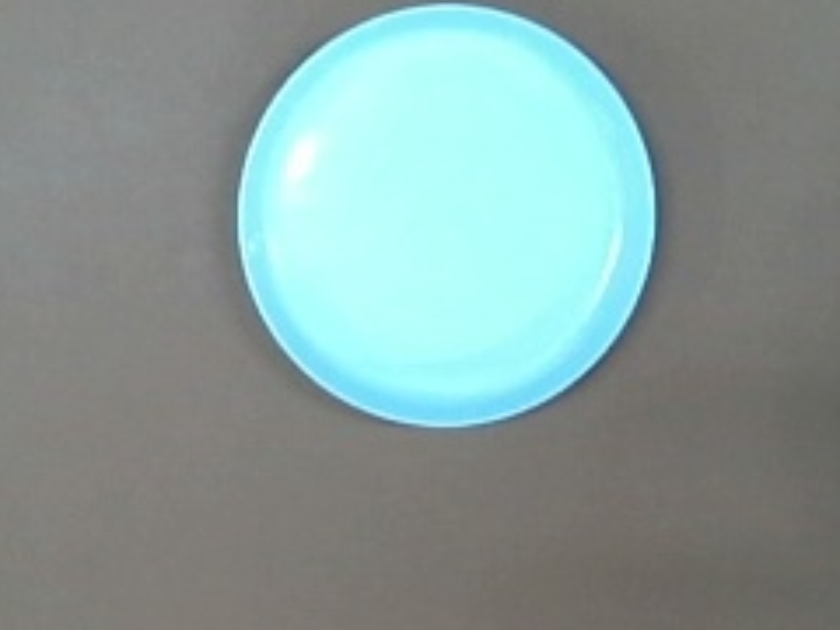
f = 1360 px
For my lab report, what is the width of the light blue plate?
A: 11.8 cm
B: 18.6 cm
B

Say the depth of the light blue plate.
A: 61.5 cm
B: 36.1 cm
A

